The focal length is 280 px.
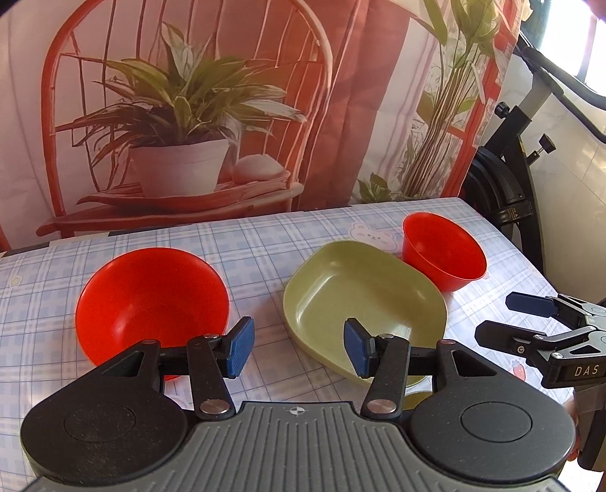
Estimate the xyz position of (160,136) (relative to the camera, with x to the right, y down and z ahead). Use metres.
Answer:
(-0.180, -0.158, 0.319)

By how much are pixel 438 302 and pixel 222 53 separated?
1.243 ft

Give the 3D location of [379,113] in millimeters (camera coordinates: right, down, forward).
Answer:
(148, -255, 448)

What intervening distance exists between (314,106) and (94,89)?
0.316 m

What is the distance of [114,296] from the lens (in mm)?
196

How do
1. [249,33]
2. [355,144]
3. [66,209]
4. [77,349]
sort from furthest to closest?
[355,144]
[66,209]
[249,33]
[77,349]

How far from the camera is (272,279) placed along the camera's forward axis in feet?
0.933

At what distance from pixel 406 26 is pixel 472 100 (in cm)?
27.9

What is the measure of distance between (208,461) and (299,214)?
359mm

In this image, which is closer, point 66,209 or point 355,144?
point 66,209

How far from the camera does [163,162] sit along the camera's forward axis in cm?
34.7

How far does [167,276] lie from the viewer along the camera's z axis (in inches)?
8.53

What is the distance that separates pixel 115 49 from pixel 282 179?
34.0 cm

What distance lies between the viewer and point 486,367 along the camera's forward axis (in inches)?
2.67

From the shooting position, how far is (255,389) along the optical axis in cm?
19.9

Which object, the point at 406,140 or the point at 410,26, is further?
the point at 406,140

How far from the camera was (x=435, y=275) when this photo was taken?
0.272 meters

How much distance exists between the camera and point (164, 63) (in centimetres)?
25.3

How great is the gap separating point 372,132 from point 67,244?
0.515 meters

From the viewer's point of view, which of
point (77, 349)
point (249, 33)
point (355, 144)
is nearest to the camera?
point (77, 349)

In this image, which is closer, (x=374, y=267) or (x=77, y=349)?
(x=77, y=349)

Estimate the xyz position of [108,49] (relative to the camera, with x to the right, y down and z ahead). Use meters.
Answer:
(-0.216, -0.237, 0.204)

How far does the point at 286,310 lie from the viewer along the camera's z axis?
0.223 meters
